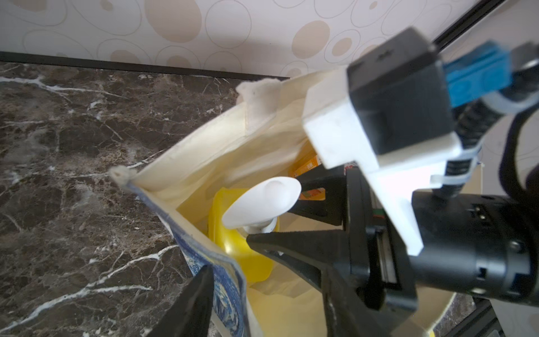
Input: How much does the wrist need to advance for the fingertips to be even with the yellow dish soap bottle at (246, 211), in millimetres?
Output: 41 mm
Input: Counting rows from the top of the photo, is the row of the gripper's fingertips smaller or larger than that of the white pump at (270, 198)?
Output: larger
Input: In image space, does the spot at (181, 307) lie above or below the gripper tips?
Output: below
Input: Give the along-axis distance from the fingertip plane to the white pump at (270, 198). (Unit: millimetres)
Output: 42 mm
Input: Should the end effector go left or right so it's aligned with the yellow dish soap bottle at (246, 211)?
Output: left
